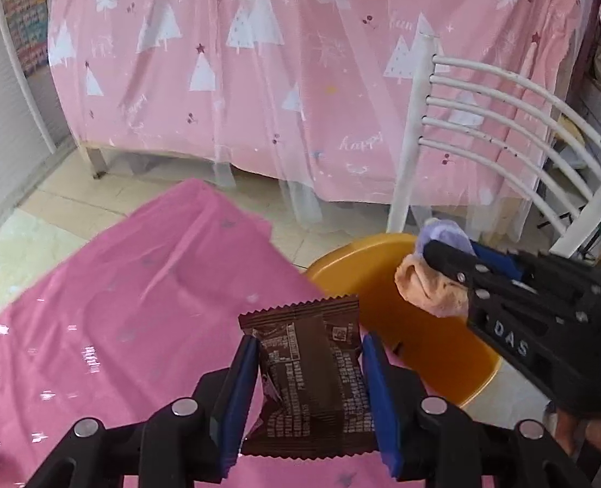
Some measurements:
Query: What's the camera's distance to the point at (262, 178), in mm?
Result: The point at (262, 178) sits about 1447 mm away.
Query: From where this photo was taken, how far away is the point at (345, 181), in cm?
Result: It's roughly 104.2 cm from the lens.
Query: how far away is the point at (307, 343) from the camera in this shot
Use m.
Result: Close to 0.112 m.
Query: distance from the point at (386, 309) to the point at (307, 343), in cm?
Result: ~39.9 cm
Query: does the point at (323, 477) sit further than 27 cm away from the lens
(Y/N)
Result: N
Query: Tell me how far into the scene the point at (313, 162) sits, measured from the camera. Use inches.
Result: Roughly 40.7 in.
